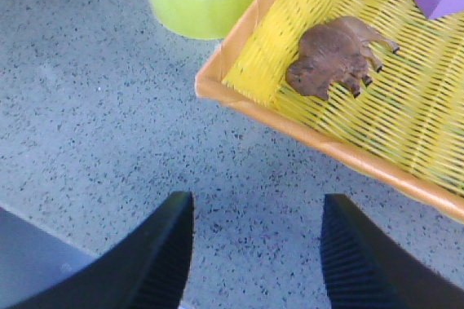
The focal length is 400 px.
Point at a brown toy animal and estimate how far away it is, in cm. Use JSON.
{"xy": [336, 53], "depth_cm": 28.7}
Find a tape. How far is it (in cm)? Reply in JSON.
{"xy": [194, 10], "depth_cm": 31.1}
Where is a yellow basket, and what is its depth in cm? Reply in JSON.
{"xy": [434, 129], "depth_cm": 29.3}
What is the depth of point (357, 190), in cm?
28.0
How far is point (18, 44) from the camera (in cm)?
32.8
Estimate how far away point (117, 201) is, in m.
0.275
